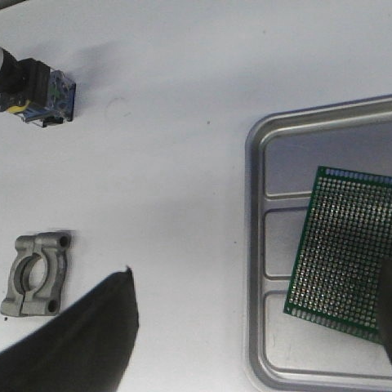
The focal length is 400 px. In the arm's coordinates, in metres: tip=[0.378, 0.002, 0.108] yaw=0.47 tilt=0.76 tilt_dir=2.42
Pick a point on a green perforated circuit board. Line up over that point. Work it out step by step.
Green perforated circuit board: pixel (362, 252)
Where the gripper would land: (323, 308)
Offset right in the image ≈ 0.022 m
Offset up in the image ≈ 0.026 m
Image right, in the arm's axes = (cos(yaw), sin(yaw)) = (cos(0.47), sin(0.47)) = (0.892, 0.453)
Image up, in the arm's axes = (-sin(yaw), cos(yaw)) = (-0.453, 0.892)
Move = offset right * image right + offset up * image up = 0.022 * (0.892, 0.453) + 0.026 * (-0.453, 0.892) = (0.008, 0.033) m
Goal = tip + move = (0.378, 0.002) + (0.008, 0.033) = (0.386, 0.035) m
Length of the move = sqrt(0.008^2 + 0.033^2) = 0.034 m
Already lined up (within 0.02 m)? 0.034 >= 0.02, so no
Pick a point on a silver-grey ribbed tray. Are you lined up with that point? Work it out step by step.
Silver-grey ribbed tray: pixel (259, 164)
Where the gripper would land: (323, 308)
Offset right in the image ≈ -0.030 m
Offset up in the image ≈ 0.082 m
Image right, in the arm's axes = (cos(yaw), sin(yaw)) = (cos(0.47), sin(0.47)) = (0.892, 0.453)
Image up, in the arm's axes = (-sin(yaw), cos(yaw)) = (-0.453, 0.892)
Move = offset right * image right + offset up * image up = -0.030 * (0.892, 0.453) + 0.082 * (-0.453, 0.892) = (-0.064, 0.060) m
Goal = tip + move = (0.378, 0.002) + (-0.064, 0.060) = (0.314, 0.062) m
Length of the move = sqrt((-0.064)^2 + 0.060^2) = 0.088 m
Lined up (within 0.02 m)? 0.088 >= 0.02, so no
